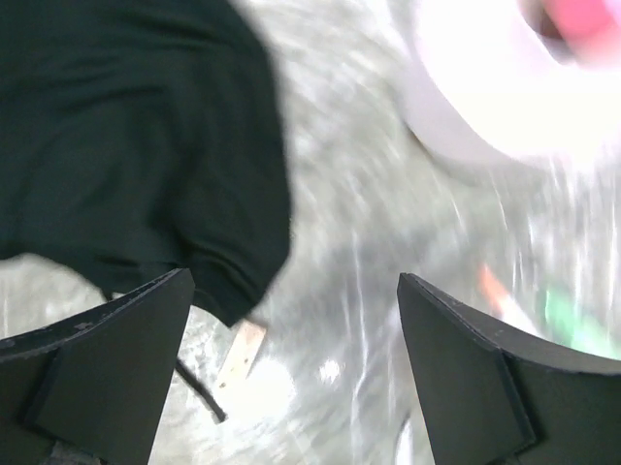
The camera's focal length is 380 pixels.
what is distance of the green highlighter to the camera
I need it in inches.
11.7
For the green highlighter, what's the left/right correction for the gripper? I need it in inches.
right 8.4
